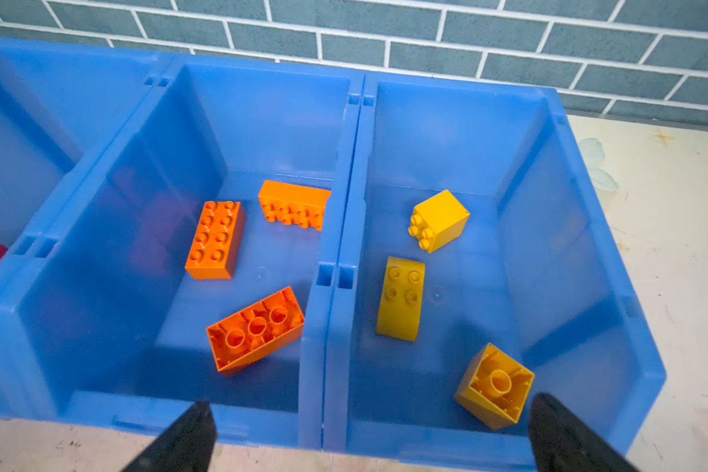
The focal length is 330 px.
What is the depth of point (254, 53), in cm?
46.9
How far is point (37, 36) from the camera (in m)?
0.486
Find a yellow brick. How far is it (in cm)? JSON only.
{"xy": [440, 216], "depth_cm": 28.8}
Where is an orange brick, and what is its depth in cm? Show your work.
Pixel: (261, 328)
Endpoints: (244, 309), (267, 355)
Span in the image = sqrt((267 - 244)^2 + (355 - 309)^2) = 51 px
Physical span ≈ 3.6 cm
Distance = focal length * physical span / span in the image = 330 * 3.6 / 51 = 23.3 cm
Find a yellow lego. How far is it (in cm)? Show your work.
Pixel: (495, 385)
Endpoints: (476, 417), (515, 361)
Span in the image = sqrt((515 - 476)^2 + (417 - 361)^2) = 68 px
Physical span ≈ 4.3 cm
Distance = focal length * physical span / span in the image = 330 * 4.3 / 68 = 20.9 cm
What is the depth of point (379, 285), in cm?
28.2
